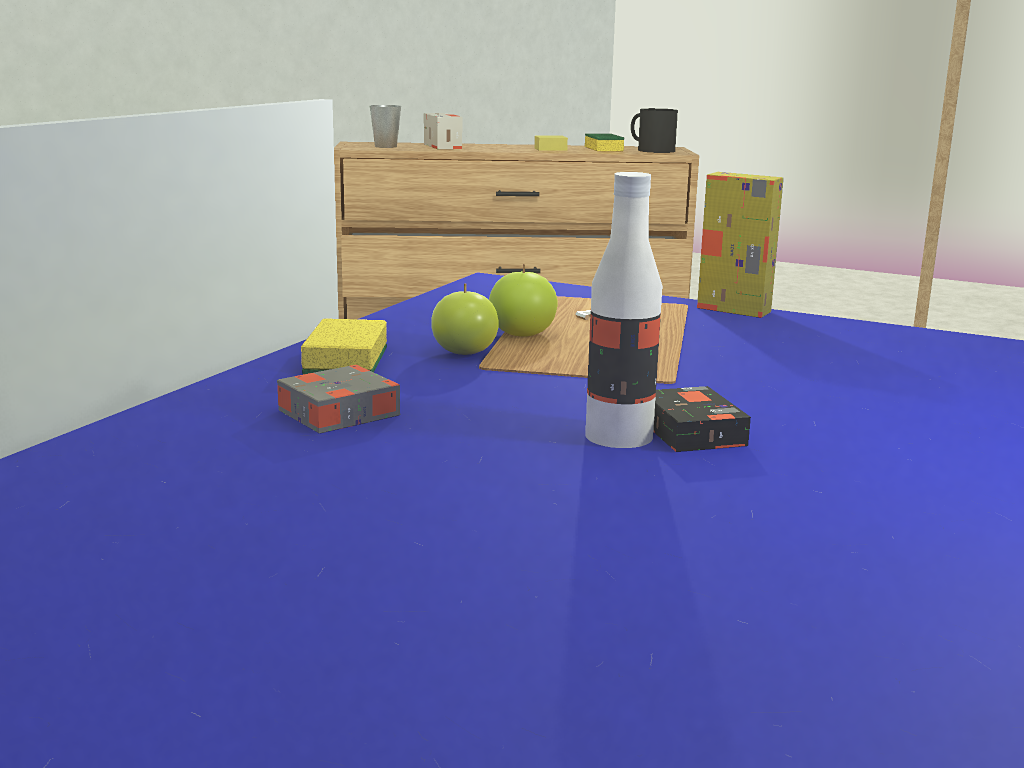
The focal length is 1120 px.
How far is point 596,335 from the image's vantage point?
3.138 ft

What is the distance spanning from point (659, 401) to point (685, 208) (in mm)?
1789

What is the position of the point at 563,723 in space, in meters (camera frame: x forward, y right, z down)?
(0.588, 0.027, 0.177)

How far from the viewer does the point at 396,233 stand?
2.80 meters

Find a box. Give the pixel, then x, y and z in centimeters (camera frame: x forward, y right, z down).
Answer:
(739, 243), at (141.0, 28.5, -17.6)

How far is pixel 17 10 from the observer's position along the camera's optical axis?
13.307ft

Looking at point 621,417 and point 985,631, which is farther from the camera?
point 621,417

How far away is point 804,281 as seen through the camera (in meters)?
5.32

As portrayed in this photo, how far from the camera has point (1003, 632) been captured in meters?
0.69

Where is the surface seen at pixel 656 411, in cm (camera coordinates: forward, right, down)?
(100.1, 12.9, 2.4)

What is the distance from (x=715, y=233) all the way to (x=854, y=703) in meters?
0.89

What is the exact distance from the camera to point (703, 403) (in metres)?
1.00

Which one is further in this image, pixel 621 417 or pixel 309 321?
pixel 309 321

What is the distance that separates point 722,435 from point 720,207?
51.9cm

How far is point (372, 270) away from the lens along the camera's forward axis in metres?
2.63

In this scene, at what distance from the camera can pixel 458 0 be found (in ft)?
18.47

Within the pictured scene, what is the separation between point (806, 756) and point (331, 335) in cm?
74.2

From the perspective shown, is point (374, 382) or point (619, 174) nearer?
point (619, 174)
